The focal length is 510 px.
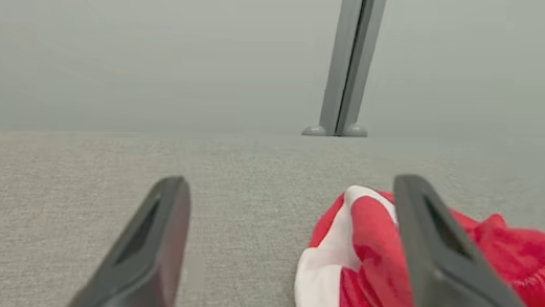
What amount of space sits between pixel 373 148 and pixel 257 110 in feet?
1.14

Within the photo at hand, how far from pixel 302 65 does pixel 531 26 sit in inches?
15.02

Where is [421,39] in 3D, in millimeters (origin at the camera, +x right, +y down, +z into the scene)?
(231, -177, 786)

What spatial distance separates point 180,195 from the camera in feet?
0.32

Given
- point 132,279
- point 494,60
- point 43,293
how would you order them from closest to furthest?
point 132,279 → point 43,293 → point 494,60

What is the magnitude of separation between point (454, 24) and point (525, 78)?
0.17 m

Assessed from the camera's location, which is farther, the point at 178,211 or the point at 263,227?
the point at 263,227

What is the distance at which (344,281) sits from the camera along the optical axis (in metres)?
0.27

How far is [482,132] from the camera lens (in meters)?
0.88

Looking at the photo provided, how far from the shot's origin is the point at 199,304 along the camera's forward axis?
27.0cm

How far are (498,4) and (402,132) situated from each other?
0.25 m

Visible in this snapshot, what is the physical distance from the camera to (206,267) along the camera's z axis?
11.63 inches

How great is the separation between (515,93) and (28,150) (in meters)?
0.76

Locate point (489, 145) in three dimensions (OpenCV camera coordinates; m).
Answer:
(0.230, -0.008, 0.532)

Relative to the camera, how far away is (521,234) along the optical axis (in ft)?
0.79

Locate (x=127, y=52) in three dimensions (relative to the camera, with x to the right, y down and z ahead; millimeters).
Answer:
(-200, -138, 722)

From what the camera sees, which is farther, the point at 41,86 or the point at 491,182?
the point at 41,86

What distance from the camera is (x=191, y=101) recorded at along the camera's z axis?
76.8 centimetres

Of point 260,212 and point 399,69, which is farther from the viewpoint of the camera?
point 399,69

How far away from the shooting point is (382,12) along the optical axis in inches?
29.78

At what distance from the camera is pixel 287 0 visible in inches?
28.41

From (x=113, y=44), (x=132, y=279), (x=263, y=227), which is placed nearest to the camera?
(x=132, y=279)

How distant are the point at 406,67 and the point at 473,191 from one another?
16.90 inches
